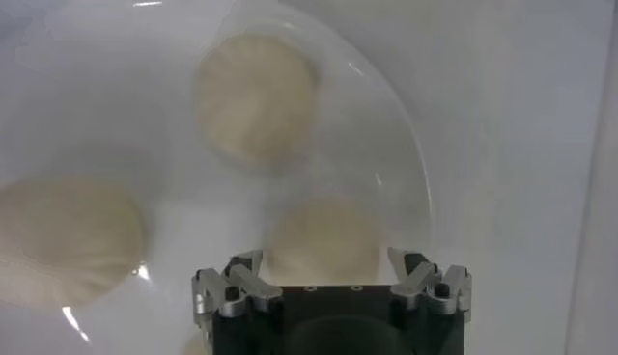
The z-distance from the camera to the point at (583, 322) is 11.9 inches.
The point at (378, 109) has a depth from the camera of 9.1 inches.
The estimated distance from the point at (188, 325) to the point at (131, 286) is 1.9 inches.
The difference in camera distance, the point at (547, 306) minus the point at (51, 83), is 4.6 inches.
